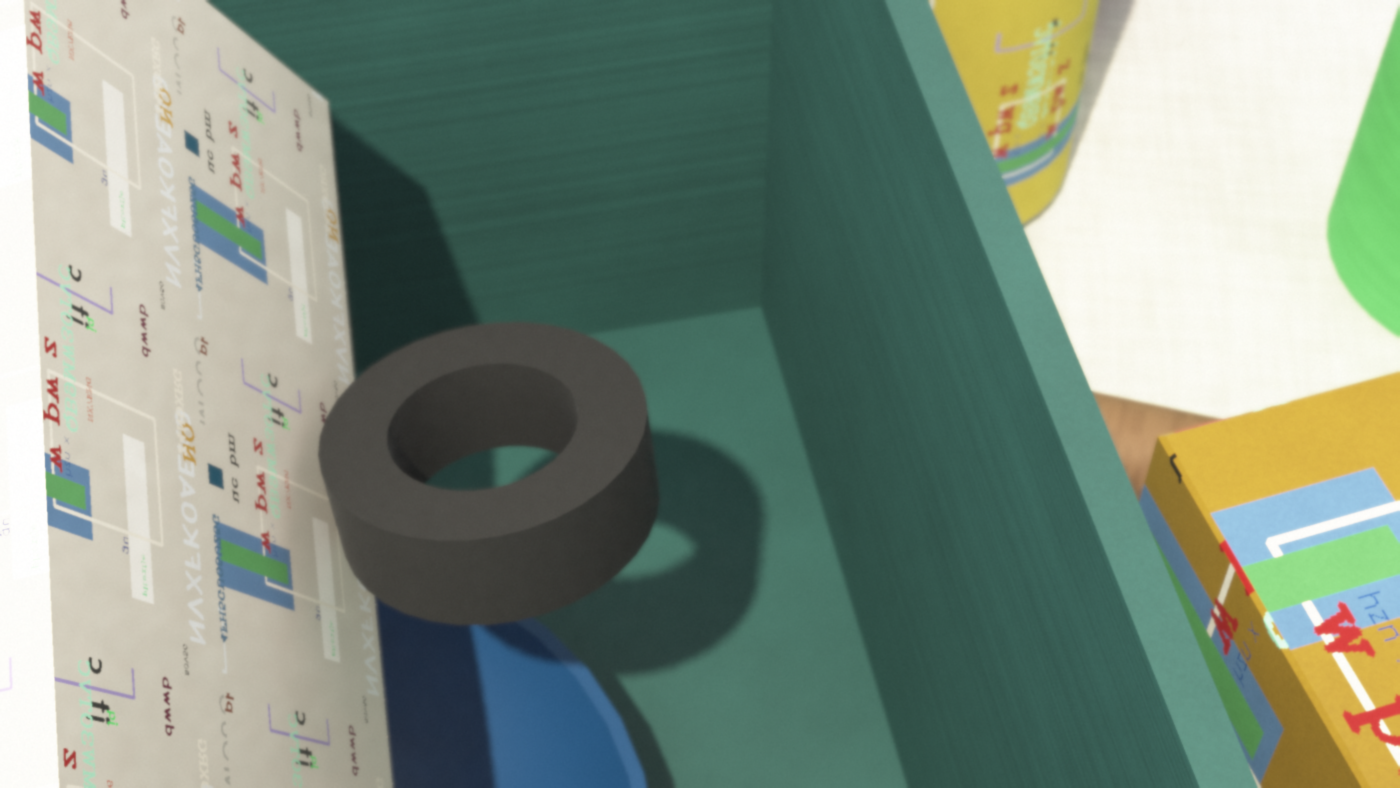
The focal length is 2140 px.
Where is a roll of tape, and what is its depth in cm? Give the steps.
Pixel: (504, 528)
Endpoints: (333, 513), (650, 434)
Span in pixels = √((650 − 333)² + (513 − 434)²) = 327 px
Physical span ≈ 5.3 cm
Distance = focal length × physical span ÷ span in pixels = 2140 × 5.3 ÷ 327 = 34.7 cm
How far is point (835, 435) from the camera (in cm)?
47.3
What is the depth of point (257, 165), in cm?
36.7
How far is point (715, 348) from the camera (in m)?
0.535
